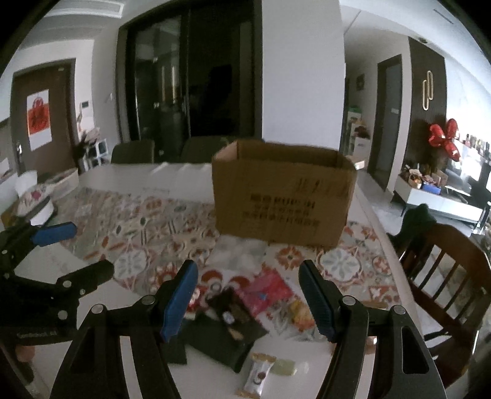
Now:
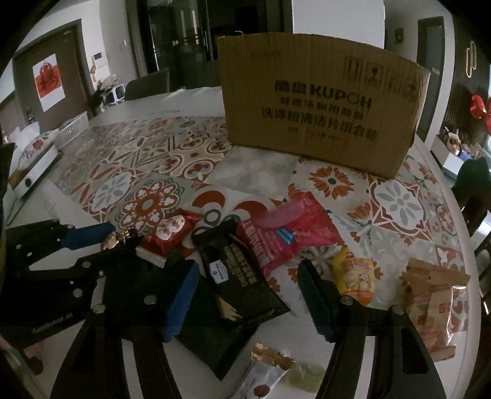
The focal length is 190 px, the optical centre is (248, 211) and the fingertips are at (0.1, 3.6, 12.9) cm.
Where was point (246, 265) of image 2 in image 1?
[243, 312]
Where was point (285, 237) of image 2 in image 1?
[262, 296]
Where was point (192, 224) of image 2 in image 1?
[203, 292]
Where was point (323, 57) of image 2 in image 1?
[283, 179]
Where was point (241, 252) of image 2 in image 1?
[238, 306]
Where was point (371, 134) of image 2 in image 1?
[316, 223]
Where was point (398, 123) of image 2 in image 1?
[334, 213]
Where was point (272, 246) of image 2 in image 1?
[255, 302]
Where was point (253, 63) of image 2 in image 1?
[235, 183]
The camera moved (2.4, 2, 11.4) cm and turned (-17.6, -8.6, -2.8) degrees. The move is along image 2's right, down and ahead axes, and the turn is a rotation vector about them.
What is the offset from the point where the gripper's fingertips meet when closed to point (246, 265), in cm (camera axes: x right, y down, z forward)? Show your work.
Same point in image 1: (243, 312)
Lens distortion: too large to triangulate
Depth by eye ~ 12.0 cm
Right of the camera = (x - centre x) * depth / focal length = (246 - 248) * 12.0 / 190 = -0.1 cm
Down from the camera = (y - centre y) * depth / focal length = (265 - 211) * 12.0 / 190 = 3.4 cm
Offset = (right, down, depth) - fingertips = (-0.1, 3.4, 12.0) - (0.1, 3.6, 12.9) = (-0.2, -0.2, -0.9) cm
Between the fingers? yes
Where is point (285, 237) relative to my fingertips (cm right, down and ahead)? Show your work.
Same point in image 1: (262, 296)
Lens distortion: small
Without the rotation = (262, 296) rotated by (17.6, 8.6, 2.8) degrees = (286, 235)
Shift in y = 235 - 237 = -2 px, too small to triangulate
Depth by eye ~ 13.0 cm
Right of the camera = (x - centre x) * depth / focal length = (285 - 248) * 13.0 / 190 = 2.5 cm
Down from the camera = (y - centre y) * depth / focal length = (237 - 211) * 13.0 / 190 = 1.8 cm
Offset = (right, down, depth) - fingertips = (2.5, 1.8, 13.0) - (0.1, 3.6, 12.9) = (2.4, -1.8, 0.1) cm
Between the fingers? maybe
